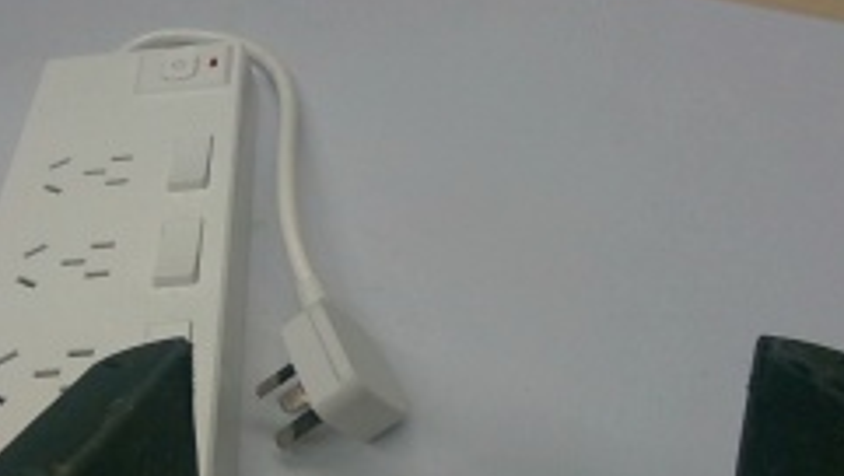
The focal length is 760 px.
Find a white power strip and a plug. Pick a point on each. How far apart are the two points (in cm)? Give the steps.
White power strip: at (117, 239), depth: about 25.6 cm
Plug: at (341, 383), depth: about 20.6 cm
Gap across the image: about 9.1 cm
Depth gap = 25.6 - 20.6 = 5.0 cm
Distance = sqrt(gap across the image^2 + depth gap^2) = sqrt(9.1^2 + 5.0^2) = 10.4 cm
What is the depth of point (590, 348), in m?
0.249
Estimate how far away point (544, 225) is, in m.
0.282
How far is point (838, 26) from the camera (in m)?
0.344
